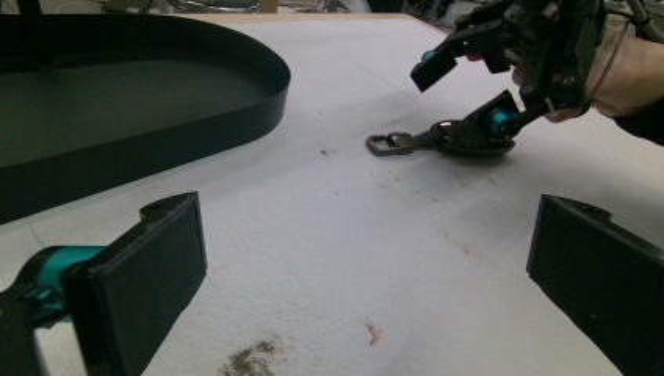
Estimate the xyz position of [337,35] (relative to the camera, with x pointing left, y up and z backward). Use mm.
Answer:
(-11, 233, -519)

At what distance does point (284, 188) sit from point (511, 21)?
0.204m

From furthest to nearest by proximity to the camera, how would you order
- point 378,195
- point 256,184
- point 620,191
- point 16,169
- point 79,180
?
point 620,191 > point 378,195 > point 256,184 > point 79,180 > point 16,169

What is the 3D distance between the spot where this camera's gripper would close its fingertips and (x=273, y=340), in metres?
0.073

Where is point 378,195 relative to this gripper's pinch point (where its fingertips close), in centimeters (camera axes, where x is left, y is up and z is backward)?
(-2.3, 0.1, -12.5)

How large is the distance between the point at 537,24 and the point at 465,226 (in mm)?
147

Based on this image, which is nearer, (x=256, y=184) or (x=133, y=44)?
(x=256, y=184)

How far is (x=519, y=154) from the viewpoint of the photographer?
0.349 m

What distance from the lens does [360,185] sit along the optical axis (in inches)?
9.50

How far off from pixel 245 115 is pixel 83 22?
14.9 centimetres

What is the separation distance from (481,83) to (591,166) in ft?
0.694

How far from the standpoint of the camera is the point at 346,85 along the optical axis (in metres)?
0.388

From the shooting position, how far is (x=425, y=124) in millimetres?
356

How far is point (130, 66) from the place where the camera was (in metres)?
0.271

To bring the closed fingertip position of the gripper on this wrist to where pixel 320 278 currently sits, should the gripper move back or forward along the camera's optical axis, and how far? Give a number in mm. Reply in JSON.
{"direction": "forward", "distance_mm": 59}

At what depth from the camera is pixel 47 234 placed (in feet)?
0.496

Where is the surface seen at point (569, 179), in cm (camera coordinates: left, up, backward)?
(-23.8, 0.8, -33.5)

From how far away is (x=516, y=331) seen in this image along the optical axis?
178 mm

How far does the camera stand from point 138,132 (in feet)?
0.713

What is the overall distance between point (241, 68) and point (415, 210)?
0.204m

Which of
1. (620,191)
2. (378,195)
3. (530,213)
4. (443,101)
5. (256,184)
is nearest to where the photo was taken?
(256,184)

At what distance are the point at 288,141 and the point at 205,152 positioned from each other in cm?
6.7

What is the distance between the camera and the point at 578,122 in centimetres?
49.9

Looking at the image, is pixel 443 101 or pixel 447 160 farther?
pixel 443 101

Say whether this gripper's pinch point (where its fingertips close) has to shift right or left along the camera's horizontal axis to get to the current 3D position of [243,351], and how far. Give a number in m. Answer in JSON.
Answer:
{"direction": "left", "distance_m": 0.045}

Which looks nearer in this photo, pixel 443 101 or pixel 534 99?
pixel 534 99

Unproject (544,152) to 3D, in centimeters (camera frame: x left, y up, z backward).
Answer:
(-23.4, 3.8, -36.9)
